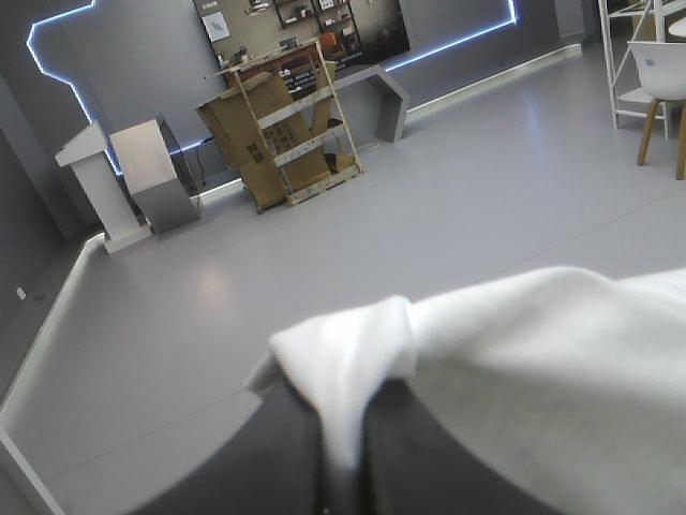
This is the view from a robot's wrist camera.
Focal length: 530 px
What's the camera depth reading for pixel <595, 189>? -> about 2.94 m
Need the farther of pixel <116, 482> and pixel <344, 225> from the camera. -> pixel <344, 225>
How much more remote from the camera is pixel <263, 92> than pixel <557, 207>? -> about 1.23 m
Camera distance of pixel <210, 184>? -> about 5.48 m
